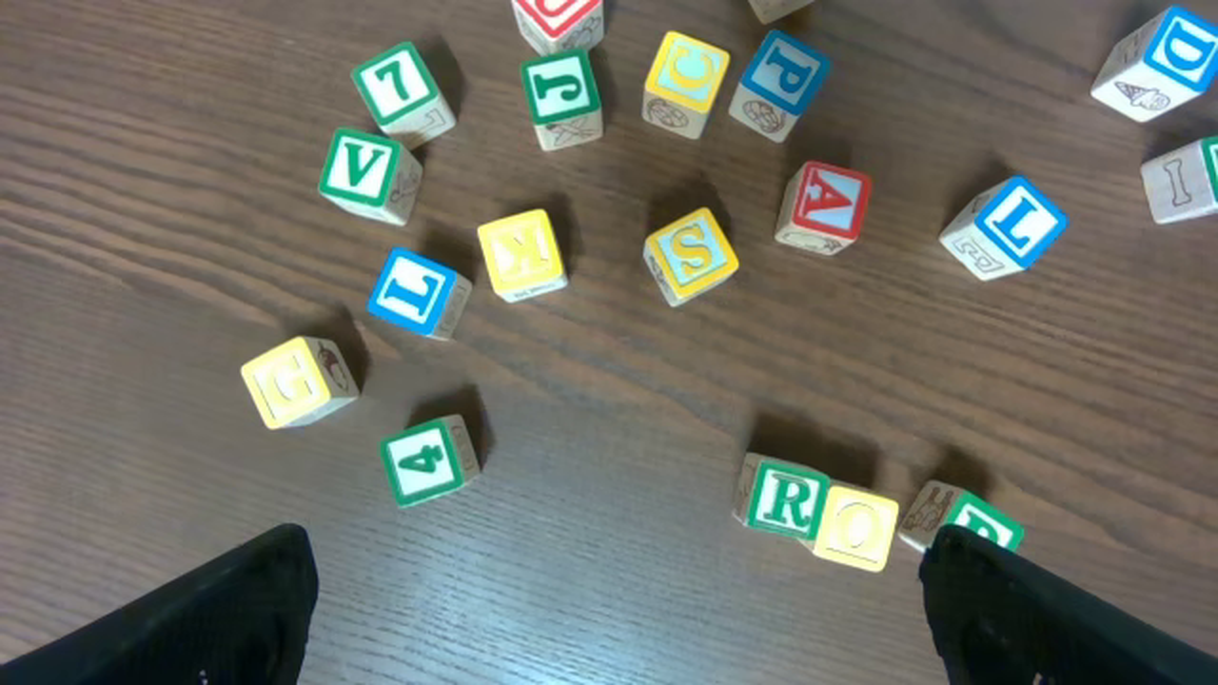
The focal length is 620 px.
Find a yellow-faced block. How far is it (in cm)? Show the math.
Location: (861, 512)
Edges: (843, 564), (864, 491)
Size in pixels = √((864 - 843)² + (564 - 491)²) = 76 px
Actual size ≈ 3.1 cm
Distance from the camera = focal length × actual size / size in pixels = 620 × 3.1 / 76 = 25.3 cm
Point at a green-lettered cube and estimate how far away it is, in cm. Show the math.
Location: (429, 455)
Edges: (419, 427), (441, 496)
Size in pixels = √((441 - 419)² + (496 - 427)²) = 72 px
Actual size ≈ 3.0 cm
Distance from the camera = focal length × actual size / size in pixels = 620 × 3.0 / 72 = 25.8 cm
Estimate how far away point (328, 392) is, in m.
0.256
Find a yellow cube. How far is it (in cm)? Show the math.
Location: (301, 387)
Edges: (281, 344), (318, 419)
Size in pixels = √((318 - 281)² + (419 - 344)²) = 84 px
Actual size ≈ 3.5 cm
Distance from the camera = focal length × actual size / size in pixels = 620 × 3.5 / 84 = 25.8 cm
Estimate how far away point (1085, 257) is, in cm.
28.7
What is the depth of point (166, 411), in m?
0.286
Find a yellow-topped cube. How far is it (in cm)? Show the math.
Location: (526, 269)
Edges: (512, 218), (534, 295)
Size in pixels = √((534 - 512)² + (295 - 218)²) = 80 px
Actual size ≈ 3.3 cm
Distance from the camera = focal length × actual size / size in pixels = 620 × 3.3 / 80 = 25.6 cm
